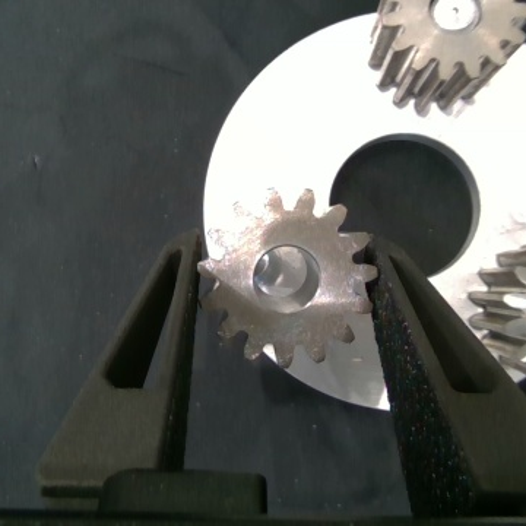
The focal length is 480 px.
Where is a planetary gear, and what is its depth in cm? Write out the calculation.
Position in the image: (444, 41)
Edges: (371, 56), (509, 56)
Size in pixels = 509 − 371 = 138 px
Actual size ≈ 4.2 cm
Distance from the camera = focal length × actual size / size in pixels = 480 × 4.2 / 138 = 14.6 cm
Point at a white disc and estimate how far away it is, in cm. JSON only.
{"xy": [523, 139], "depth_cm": 16.2}
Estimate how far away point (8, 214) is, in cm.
18.3
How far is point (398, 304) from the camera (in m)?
0.096
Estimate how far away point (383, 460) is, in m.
0.170
